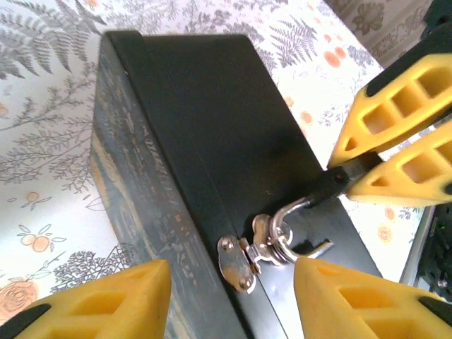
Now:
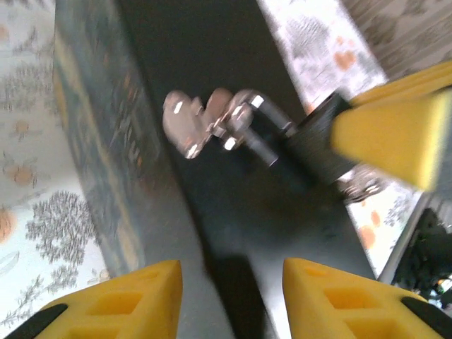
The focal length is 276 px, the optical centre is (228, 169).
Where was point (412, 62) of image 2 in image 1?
[404, 46]
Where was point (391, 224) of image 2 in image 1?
[407, 217]
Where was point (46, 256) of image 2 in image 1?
hidden
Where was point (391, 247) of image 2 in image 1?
[410, 241]
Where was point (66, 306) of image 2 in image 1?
on the gripper
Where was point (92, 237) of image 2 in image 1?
hidden
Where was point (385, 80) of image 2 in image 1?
[380, 70]
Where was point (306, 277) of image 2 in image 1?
on the gripper
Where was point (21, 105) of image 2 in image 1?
[28, 176]
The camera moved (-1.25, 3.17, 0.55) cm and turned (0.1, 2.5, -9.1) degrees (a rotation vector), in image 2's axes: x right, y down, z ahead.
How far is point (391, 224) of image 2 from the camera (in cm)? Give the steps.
In image 1: (407, 217)
Lens distortion: small
Corrected for the turn = (407, 217) rotated by (-0.1, -2.5, 9.1) degrees = (381, 242)
Parallax in y = 242 - 224 = 18 px
Pixels from centre = 242 - 169 = 73 px
Depth = (focal length × move down - pixels from centre × move ahead) / parallax = (276 × 3.17 - 73 × 0.55) / 18 = (874.92 - 40.15) / 18 = 834.77 / 18 = 46.4 cm
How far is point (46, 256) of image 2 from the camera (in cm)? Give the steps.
In image 1: hidden, so can't triangulate
Estimated depth ≈ 21.1 cm
